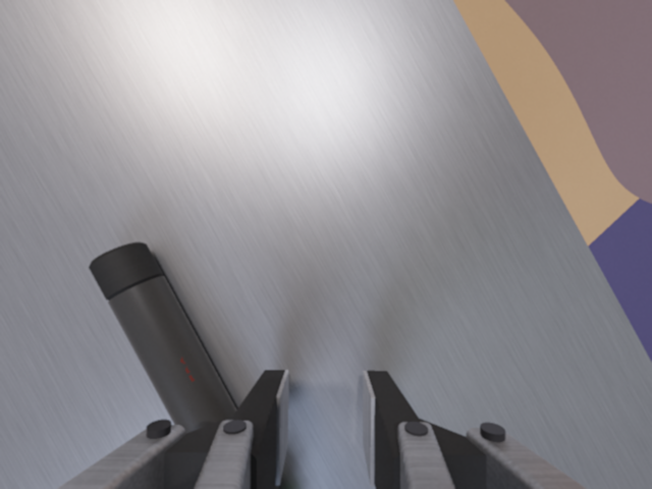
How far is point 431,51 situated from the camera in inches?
4.63

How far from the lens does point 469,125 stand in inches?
4.64

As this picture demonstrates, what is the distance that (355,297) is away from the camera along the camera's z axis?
0.116 meters

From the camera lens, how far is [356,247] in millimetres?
117

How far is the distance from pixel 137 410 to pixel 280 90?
4.72 inches

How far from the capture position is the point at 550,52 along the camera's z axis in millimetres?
119

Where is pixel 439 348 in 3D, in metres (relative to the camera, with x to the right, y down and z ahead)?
(0.040, 0.036, 0.117)

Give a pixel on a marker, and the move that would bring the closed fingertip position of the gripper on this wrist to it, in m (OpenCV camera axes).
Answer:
[162,336], offset (-0.048, -0.024, -0.008)

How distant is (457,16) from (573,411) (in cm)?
14.5

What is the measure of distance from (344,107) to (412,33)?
35 millimetres

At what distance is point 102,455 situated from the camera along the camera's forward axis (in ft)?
0.373

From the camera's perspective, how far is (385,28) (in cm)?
11.7

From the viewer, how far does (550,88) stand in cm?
11.9

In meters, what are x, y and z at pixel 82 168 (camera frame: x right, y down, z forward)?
(-0.083, -0.026, 0.114)

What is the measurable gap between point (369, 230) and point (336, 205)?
0.014m
